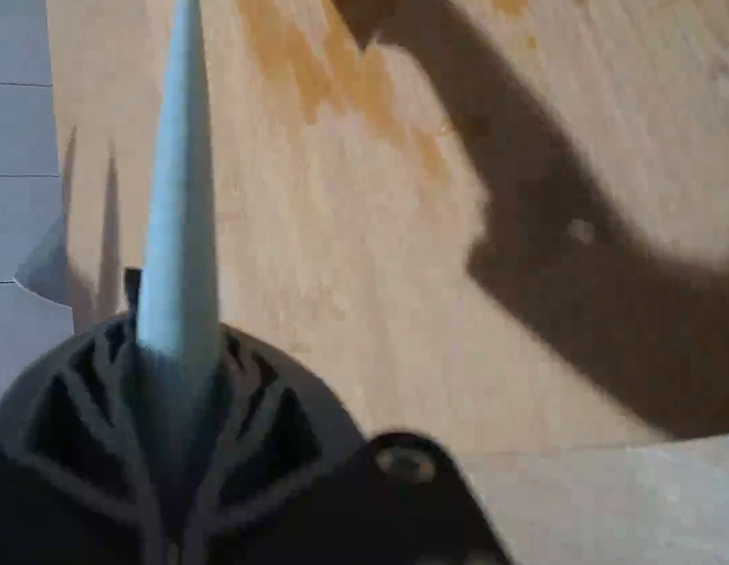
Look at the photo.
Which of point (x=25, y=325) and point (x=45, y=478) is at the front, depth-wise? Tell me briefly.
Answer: Point (x=45, y=478) is in front.
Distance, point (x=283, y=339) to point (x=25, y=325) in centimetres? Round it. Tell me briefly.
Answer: Estimated: 216 centimeters.
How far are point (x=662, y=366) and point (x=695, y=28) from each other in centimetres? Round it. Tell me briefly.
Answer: That's roughly 5 centimeters.
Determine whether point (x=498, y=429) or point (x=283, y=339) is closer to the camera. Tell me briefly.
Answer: Point (x=498, y=429), it seems.
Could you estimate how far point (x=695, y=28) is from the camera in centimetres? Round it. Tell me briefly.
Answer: It's about 11 centimeters away.
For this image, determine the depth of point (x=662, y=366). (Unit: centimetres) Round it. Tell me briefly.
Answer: 12 centimeters.
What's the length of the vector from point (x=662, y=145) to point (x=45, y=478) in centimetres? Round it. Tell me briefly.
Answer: 11 centimeters or so.
